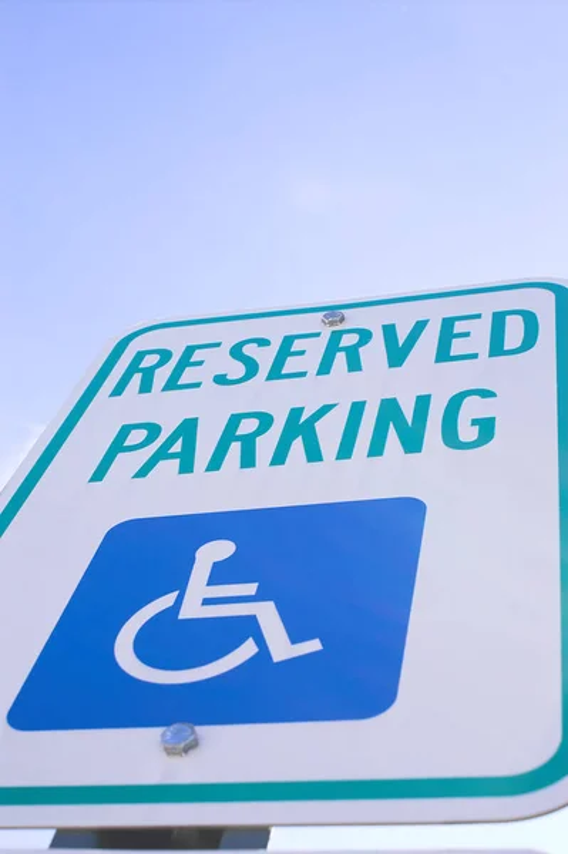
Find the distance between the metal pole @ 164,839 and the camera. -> About 64.2 centimetres
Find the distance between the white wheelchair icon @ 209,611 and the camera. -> About 71.9 centimetres
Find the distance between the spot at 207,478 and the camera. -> About 82.8 centimetres
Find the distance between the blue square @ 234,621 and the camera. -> About 70.9 centimetres
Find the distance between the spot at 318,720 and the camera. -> About 65.1 centimetres
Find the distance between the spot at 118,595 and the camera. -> About 74.9 centimetres
